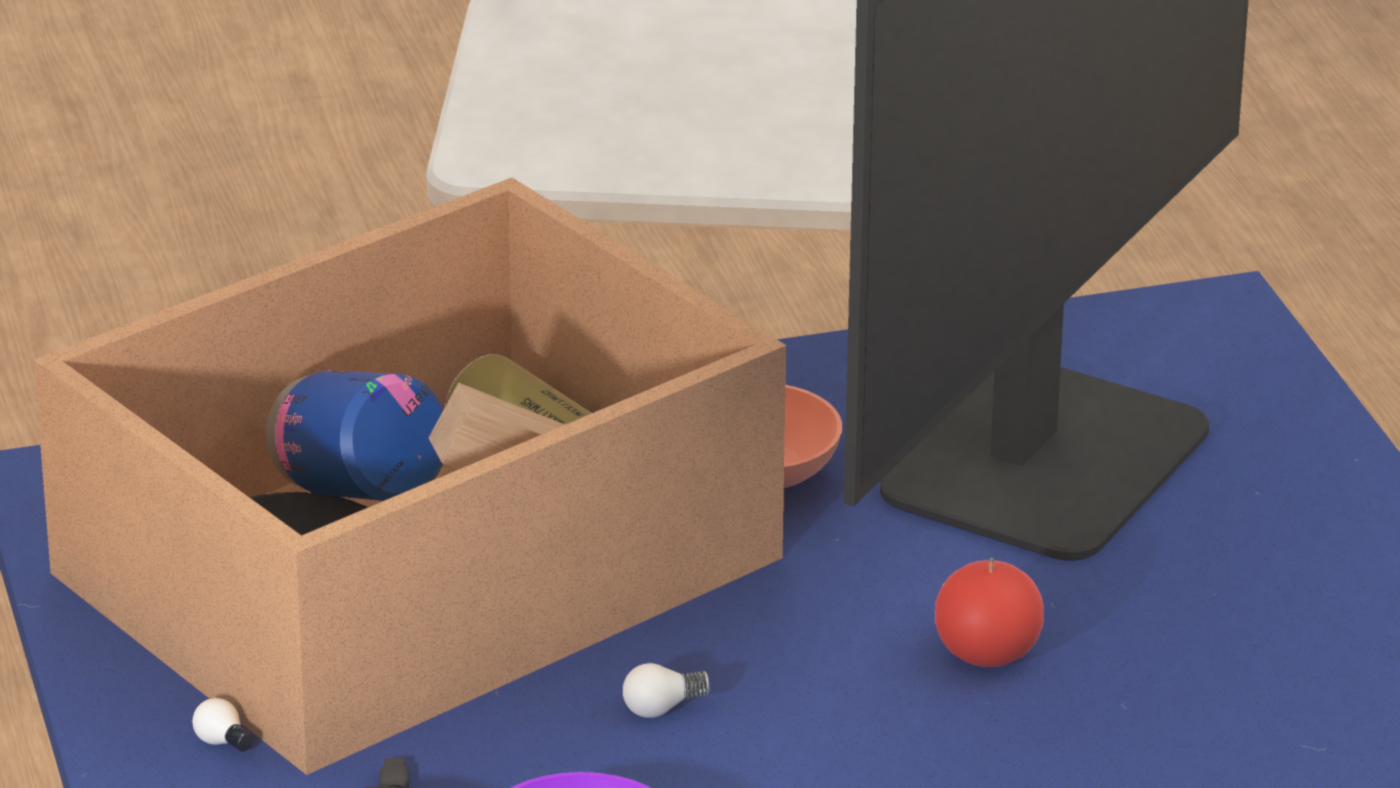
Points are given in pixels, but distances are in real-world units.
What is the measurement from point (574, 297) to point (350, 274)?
161 millimetres

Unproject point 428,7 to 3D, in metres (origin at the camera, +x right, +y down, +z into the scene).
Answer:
(-0.318, -0.452, 5.486)

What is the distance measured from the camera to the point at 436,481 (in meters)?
2.98

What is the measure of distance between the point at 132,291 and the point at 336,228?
9.70 inches

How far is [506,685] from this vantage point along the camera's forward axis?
308.8 cm

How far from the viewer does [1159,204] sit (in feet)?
11.07

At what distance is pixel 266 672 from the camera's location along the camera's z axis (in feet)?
9.84

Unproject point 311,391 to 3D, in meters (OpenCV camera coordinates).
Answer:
(-0.262, -0.002, 3.167)

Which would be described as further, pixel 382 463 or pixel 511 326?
pixel 511 326

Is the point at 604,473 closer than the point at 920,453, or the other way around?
the point at 604,473

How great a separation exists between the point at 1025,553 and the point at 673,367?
0.27 metres

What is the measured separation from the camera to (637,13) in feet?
14.62

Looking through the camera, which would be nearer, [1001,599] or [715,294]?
[1001,599]

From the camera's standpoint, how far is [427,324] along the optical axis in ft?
10.88

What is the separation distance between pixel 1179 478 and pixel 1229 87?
31.3 centimetres

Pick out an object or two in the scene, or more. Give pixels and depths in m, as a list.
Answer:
- monitor [1003,235]: 3.135 m
- jar [355,434]: 3.114 m

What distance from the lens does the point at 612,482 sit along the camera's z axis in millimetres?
3076

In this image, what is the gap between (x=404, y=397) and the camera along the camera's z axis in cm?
313.6
